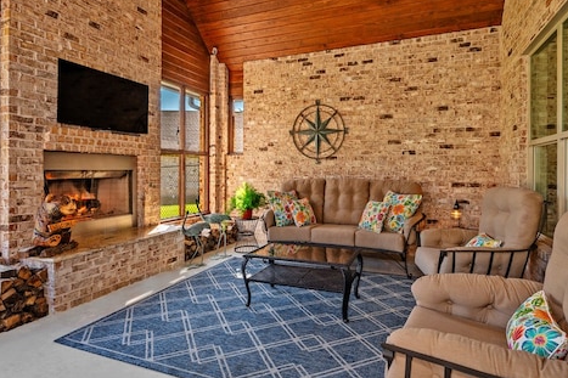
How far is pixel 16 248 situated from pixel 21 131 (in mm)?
1078

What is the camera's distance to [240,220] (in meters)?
6.03

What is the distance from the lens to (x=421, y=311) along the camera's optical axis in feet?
6.33

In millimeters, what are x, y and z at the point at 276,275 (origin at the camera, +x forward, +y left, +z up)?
(3415, 60, -823)

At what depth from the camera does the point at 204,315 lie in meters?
3.12

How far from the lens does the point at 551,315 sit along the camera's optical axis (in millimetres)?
1507

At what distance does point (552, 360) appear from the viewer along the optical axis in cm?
113

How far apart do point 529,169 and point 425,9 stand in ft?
8.70

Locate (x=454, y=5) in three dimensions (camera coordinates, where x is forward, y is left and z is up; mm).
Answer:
(4643, -2325, 2501)

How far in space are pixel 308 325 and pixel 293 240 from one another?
1964 mm

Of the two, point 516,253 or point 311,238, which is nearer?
point 516,253

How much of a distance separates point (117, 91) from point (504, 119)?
4991mm

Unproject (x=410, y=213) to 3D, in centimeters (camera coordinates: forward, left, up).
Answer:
(445, -163, -31)

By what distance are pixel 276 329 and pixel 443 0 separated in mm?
4647

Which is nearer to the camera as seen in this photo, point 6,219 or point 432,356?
point 432,356

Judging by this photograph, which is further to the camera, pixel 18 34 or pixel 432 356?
pixel 18 34

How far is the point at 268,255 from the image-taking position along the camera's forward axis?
3.39m

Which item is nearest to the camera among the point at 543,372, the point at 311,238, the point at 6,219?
the point at 543,372

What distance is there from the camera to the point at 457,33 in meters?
4.94

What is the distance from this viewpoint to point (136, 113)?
4680 millimetres

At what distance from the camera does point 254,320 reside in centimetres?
301

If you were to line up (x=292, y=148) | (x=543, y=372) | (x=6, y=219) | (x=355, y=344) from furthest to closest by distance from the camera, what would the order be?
1. (x=292, y=148)
2. (x=6, y=219)
3. (x=355, y=344)
4. (x=543, y=372)

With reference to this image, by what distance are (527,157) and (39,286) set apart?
4931mm
